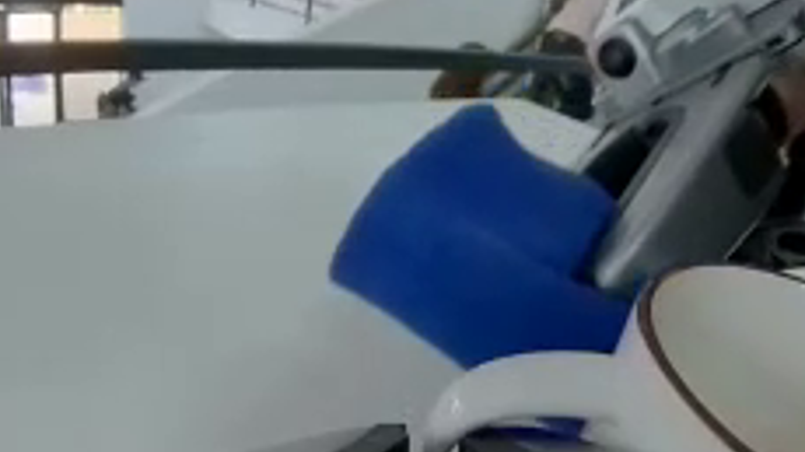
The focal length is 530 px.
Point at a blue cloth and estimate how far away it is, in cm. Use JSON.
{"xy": [474, 233], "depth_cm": 12.5}
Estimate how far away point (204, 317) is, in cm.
21.4
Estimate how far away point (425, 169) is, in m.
0.127
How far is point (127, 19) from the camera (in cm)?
561.1
